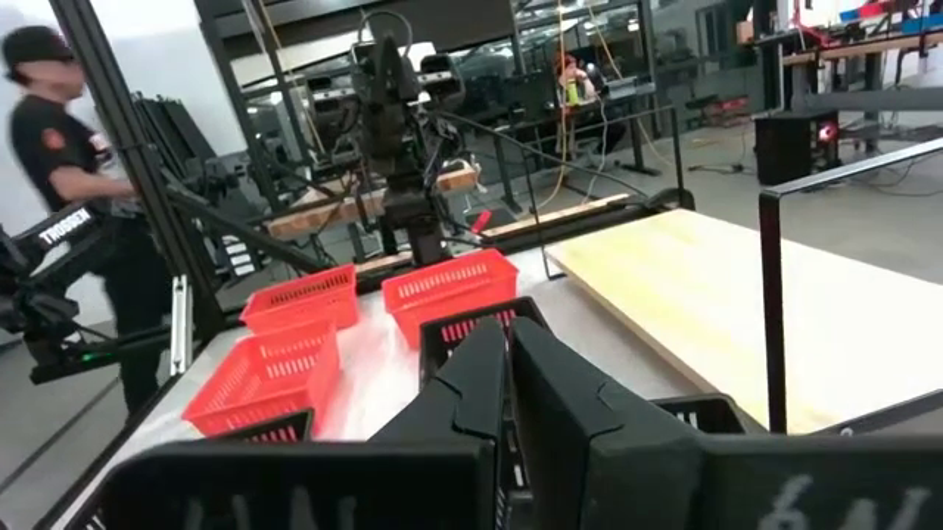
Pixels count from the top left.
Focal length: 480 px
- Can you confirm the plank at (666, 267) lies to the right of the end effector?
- Yes.
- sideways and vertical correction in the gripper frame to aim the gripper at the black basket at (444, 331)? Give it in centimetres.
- Left 3.7 centimetres and down 16.6 centimetres.
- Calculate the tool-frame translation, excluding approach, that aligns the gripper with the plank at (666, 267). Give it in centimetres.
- Right 18.5 centimetres and down 11.8 centimetres.
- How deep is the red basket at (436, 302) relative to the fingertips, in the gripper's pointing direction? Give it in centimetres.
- 38.5 centimetres.
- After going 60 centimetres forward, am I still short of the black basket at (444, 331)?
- No.
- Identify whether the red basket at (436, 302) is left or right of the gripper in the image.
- Left.
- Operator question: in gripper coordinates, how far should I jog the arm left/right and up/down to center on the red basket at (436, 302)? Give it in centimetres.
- Left 4.9 centimetres and down 17.1 centimetres.
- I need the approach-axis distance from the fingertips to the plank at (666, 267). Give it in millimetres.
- 355 millimetres.
